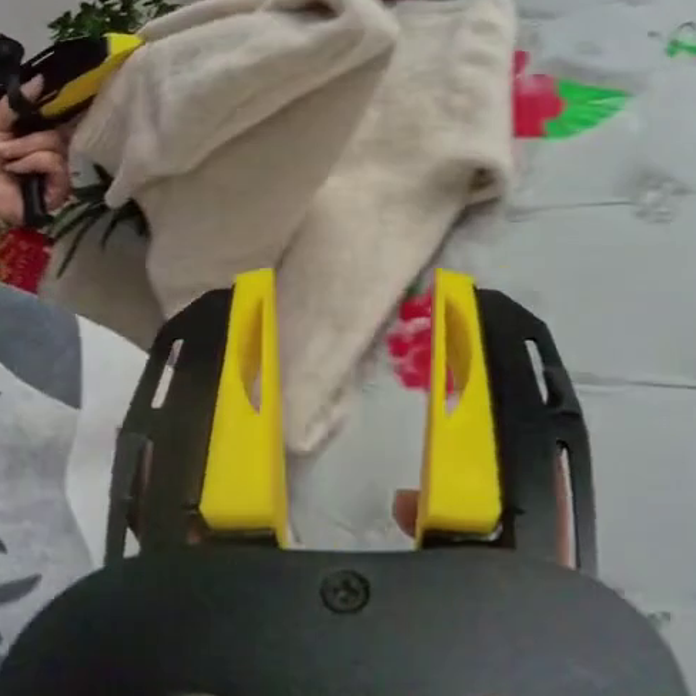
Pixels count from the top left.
nearer the camera? pixel (676, 277) or pixel (451, 481)
Format: JSON

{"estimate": "pixel (451, 481)"}

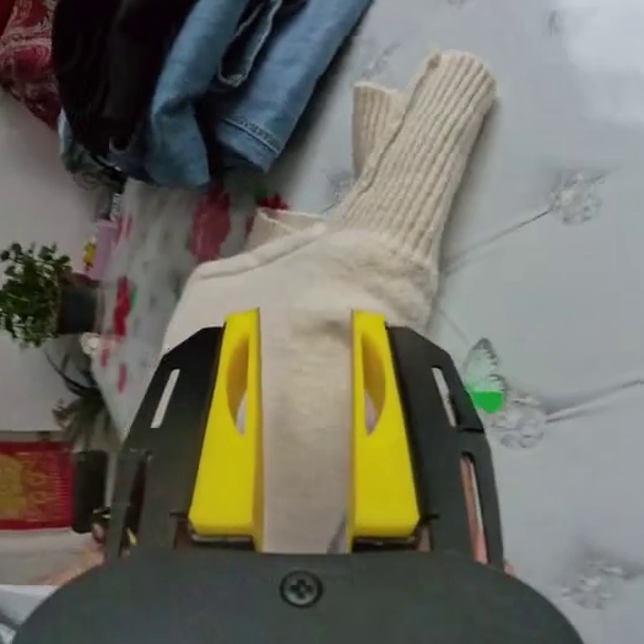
nearer the camera? pixel (559, 439) or pixel (58, 315)
Format: JSON

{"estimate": "pixel (559, 439)"}

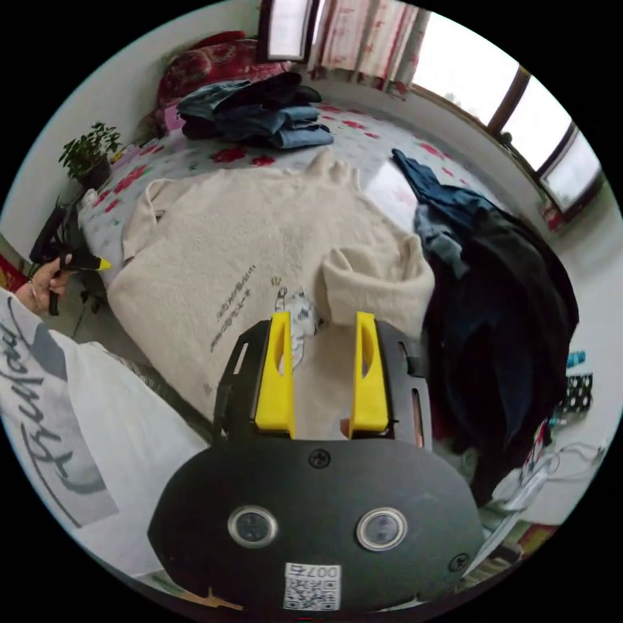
nearer the camera? pixel (472, 291) or pixel (439, 285)
Format: JSON

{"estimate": "pixel (472, 291)"}

